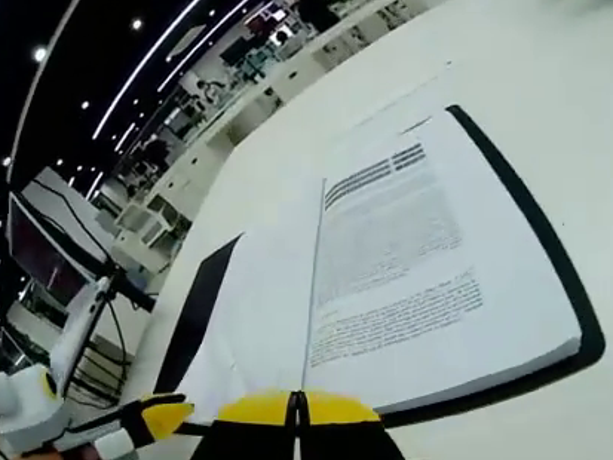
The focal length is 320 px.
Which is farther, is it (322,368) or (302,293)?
(302,293)

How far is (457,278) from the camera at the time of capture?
181 millimetres

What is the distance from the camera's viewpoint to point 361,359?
190 mm

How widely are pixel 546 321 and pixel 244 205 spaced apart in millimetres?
545

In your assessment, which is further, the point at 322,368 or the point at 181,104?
the point at 181,104

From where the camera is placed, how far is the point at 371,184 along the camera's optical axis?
321mm

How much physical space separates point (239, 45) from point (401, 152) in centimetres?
570.7

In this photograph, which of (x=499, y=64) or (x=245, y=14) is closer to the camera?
(x=499, y=64)

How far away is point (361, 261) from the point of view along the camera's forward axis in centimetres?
25.6

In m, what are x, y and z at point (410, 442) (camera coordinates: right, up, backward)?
(0.060, -0.117, -0.139)

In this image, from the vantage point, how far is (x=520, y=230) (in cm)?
16.8

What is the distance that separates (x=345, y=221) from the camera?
0.312 meters

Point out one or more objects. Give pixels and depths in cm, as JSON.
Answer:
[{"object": "printed page", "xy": [395, 264], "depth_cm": 22.7}]

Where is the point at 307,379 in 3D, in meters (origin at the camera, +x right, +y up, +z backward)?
(0.002, -0.107, -0.208)

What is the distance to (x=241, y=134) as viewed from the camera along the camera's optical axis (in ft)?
10.532

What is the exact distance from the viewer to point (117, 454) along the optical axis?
0.525 ft

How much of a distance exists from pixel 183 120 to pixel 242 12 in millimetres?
2630

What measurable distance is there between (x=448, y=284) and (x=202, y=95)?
636.6cm
